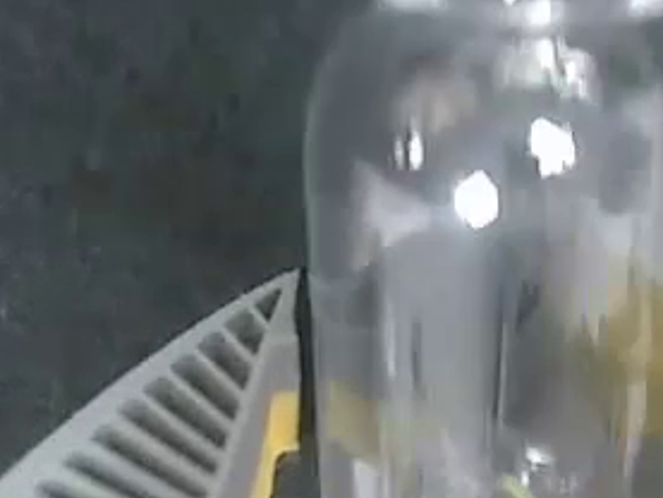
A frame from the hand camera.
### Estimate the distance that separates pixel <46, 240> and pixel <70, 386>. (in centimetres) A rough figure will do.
Around 2cm, point to point.

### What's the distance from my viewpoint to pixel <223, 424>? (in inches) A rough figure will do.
The camera is 4in from pixel <223, 424>.

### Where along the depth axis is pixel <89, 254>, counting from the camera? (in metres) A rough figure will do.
0.14m from the camera.

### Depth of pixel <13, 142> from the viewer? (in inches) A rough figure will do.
Maybe 5in.

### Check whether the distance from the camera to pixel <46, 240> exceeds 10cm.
Yes

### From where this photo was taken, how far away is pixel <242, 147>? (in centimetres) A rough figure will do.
Somewhere near 13cm.

